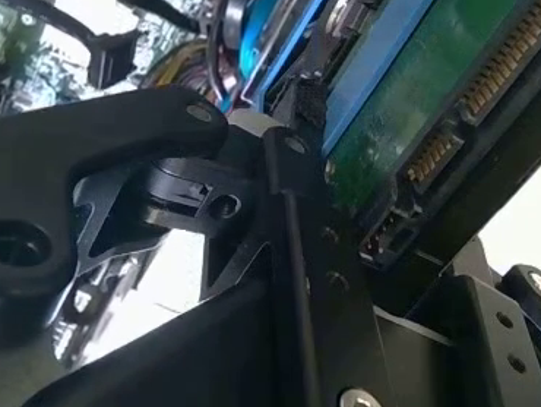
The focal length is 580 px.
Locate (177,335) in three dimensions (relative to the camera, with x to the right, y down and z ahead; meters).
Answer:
(-0.011, 0.016, 0.073)

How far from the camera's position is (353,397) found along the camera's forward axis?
0.066m

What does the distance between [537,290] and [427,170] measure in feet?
0.116

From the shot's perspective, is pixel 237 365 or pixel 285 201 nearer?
pixel 237 365

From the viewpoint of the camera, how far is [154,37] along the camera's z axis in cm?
34.6

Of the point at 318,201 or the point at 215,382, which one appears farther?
the point at 318,201

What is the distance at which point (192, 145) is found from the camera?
0.100 m

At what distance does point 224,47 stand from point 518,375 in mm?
217

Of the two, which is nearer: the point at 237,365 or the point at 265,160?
the point at 237,365

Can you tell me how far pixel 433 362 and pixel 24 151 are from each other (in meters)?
0.066

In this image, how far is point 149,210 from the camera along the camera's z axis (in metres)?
0.103

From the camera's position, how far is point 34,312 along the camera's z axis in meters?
0.067

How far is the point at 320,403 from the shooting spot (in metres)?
0.064

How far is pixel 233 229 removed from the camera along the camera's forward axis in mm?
109

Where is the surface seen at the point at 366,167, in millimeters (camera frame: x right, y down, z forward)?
(19, -7, 115)

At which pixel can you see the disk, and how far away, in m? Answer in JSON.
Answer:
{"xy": [443, 72], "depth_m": 0.100}

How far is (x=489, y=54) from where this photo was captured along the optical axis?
0.090m

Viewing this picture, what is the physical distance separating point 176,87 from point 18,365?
0.190ft
